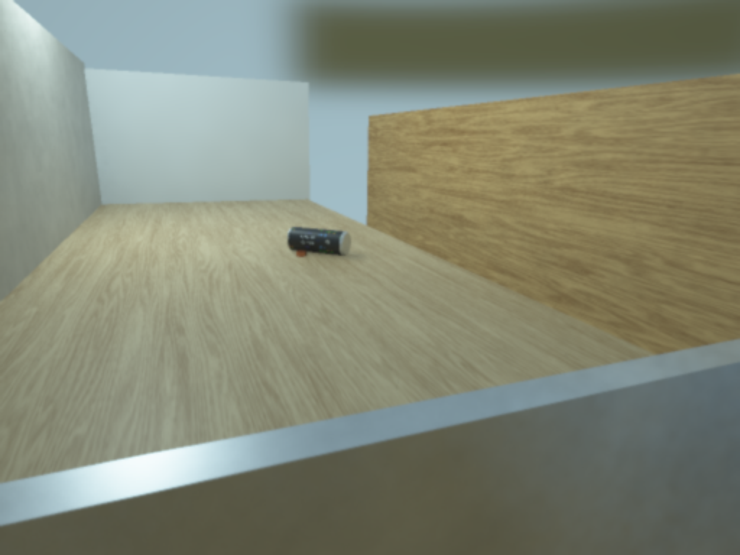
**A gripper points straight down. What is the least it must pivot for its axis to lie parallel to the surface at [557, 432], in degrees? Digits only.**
0

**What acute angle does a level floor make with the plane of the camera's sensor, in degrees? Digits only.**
74

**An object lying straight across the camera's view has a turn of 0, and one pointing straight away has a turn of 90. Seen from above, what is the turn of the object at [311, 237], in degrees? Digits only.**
21

